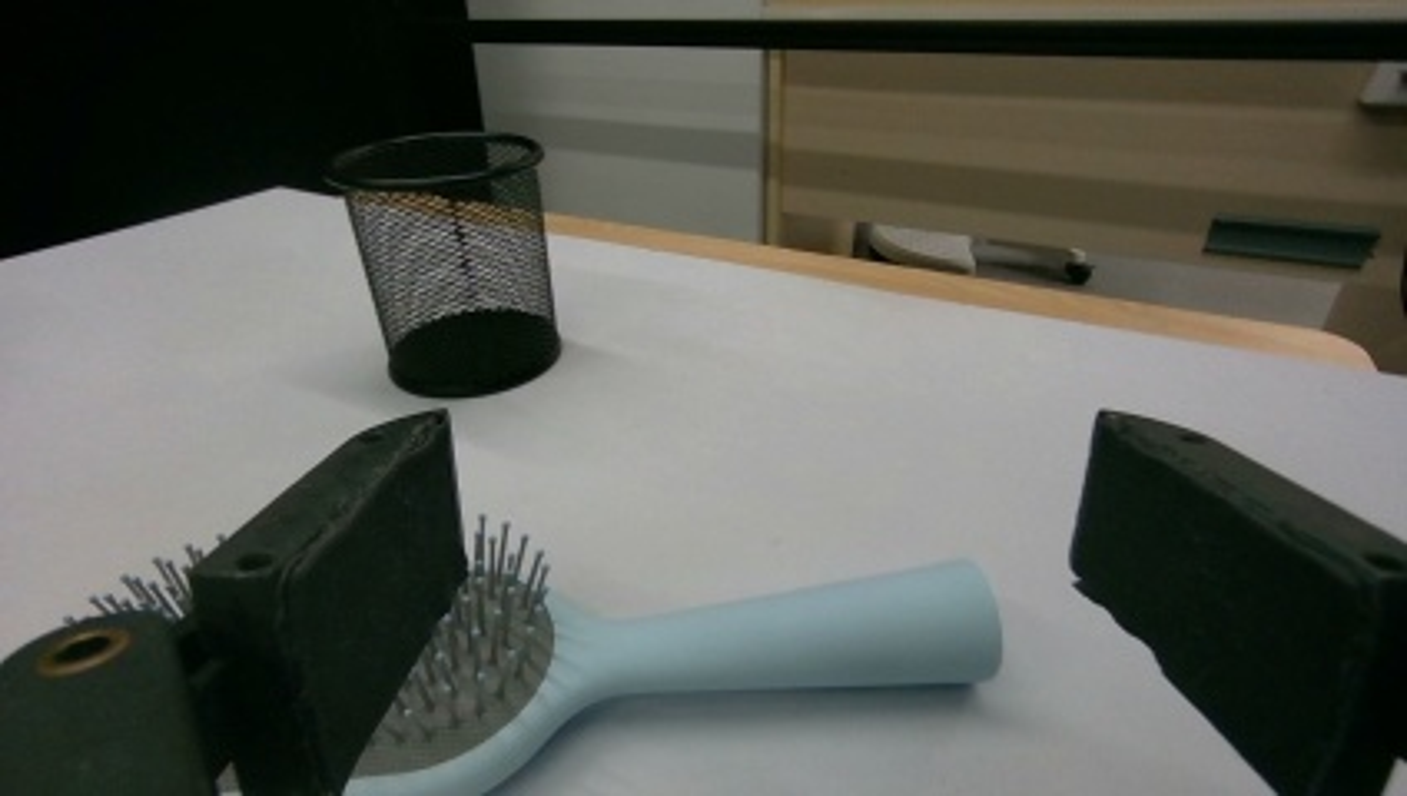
Q1. Which way should the cup be pushed to move it toward the middle of the photo, left or right?
1) right
2) left
A1. 1) right

Q2. Which way should the wrist camera pan, left or right, to push the cup out of the image soonest?
1) left
2) right
A2. 2) right

